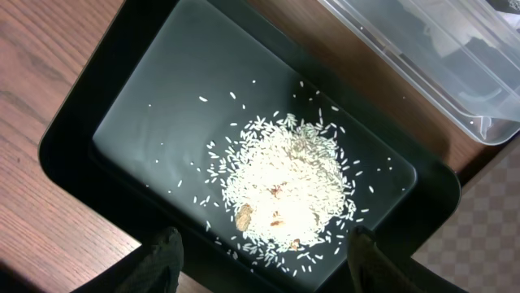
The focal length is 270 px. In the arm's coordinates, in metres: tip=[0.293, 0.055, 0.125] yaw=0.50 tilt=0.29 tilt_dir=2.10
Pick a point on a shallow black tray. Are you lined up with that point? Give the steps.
Shallow black tray: pixel (73, 146)
Going straight down, the gripper lands at: (262, 161)
Gap right in the image ≈ -0.158 m
Gap up in the image ≈ 0.012 m
Image right, in the arm's axes = (cos(yaw), sin(yaw)) = (cos(0.50), sin(0.50)) = (0.878, 0.479)
Image up, in the arm's axes = (-sin(yaw), cos(yaw)) = (-0.479, 0.878)
Move = gap right × image right + gap up × image up = -0.158 × (0.878, 0.479) + 0.012 × (-0.479, 0.878) = (-0.144, -0.065) m
Target = tip + move = (0.293, 0.055) + (-0.144, -0.065) = (0.149, -0.010) m
Distance to move = √((-0.144)² + (-0.065)²) = 0.158 m
Lined up (within 0.02 m)? 0.158 ≥ 0.02, so no
